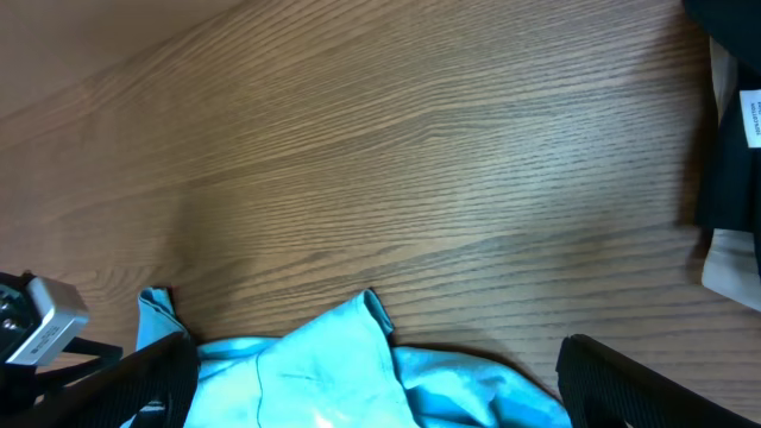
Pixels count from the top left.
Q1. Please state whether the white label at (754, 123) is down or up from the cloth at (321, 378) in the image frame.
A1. Up.

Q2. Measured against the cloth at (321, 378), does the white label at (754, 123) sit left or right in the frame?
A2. Right.

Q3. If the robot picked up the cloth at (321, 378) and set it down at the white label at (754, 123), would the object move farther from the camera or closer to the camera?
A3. Closer.

